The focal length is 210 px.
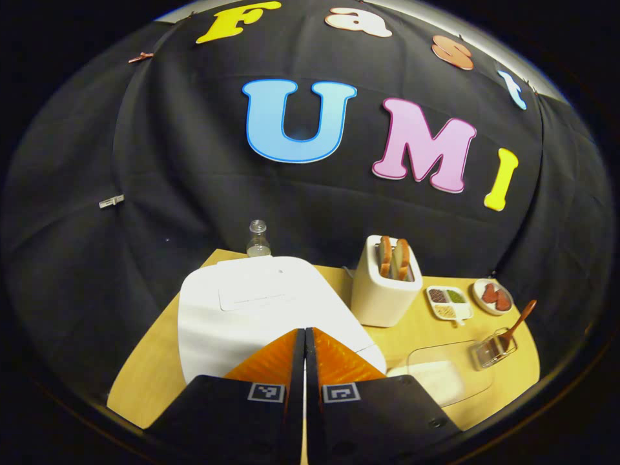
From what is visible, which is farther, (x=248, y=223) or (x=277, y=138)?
(x=248, y=223)

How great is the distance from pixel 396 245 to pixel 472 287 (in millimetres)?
469

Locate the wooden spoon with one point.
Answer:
[517, 323]

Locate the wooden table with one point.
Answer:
[146, 381]

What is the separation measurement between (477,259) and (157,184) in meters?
1.29

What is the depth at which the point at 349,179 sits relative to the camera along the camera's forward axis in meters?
0.57

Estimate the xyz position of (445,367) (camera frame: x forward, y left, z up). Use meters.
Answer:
(0.291, -0.315, -0.343)

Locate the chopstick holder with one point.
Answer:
(493, 350)

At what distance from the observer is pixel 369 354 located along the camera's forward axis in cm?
19.1

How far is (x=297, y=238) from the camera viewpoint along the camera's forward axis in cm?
64.6

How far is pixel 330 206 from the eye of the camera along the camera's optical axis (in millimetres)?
602

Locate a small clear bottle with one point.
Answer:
[258, 239]

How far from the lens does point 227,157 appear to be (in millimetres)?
530

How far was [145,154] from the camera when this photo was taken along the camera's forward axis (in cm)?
48.4

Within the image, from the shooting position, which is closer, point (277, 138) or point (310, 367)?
point (310, 367)

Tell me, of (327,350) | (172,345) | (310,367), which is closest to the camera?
(310,367)

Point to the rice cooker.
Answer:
[259, 307]

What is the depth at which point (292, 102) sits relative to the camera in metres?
0.47

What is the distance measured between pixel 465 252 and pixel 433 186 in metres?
0.36

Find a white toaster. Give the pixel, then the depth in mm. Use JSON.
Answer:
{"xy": [383, 287], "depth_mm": 363}

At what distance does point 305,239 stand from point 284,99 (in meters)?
0.49

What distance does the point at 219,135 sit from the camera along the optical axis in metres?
0.50

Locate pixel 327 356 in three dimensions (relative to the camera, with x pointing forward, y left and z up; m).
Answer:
(0.103, -0.011, -0.084)
